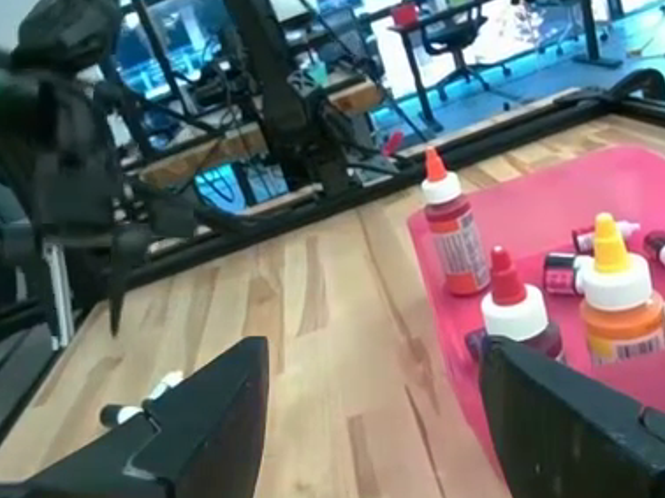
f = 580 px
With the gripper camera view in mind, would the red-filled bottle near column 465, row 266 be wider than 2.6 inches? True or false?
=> False.
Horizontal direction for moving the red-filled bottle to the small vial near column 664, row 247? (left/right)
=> Right.
